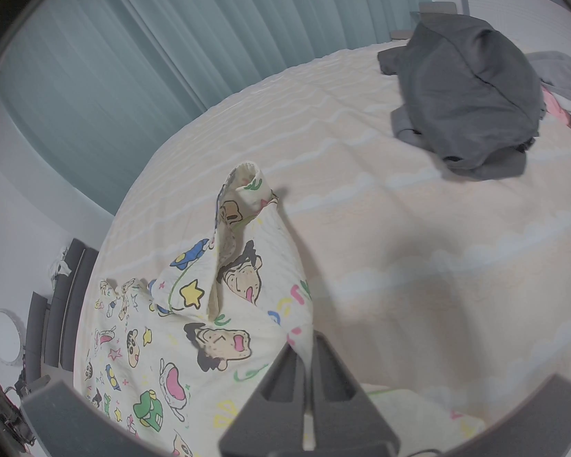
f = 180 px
* **Euclidean distance the surface at (254, 120) to the surface at (290, 135):** 177 millimeters
* **the surface at (156, 300)-to-surface at (242, 91) depth gap:** 614 millimeters
* **extra camera distance the surface at (188, 194) compared to the surface at (433, 219):** 193 millimeters
* **the surface at (156, 300) ↔ the surface at (433, 219) distance:** 240 millimeters
* **depth reading for the surface at (365, 336):** 80 millimeters
* **which nearer the surface at (290, 135) vs the surface at (254, 120):** the surface at (290, 135)
* **real distance the surface at (365, 336) to the surface at (188, 194):** 320 millimeters
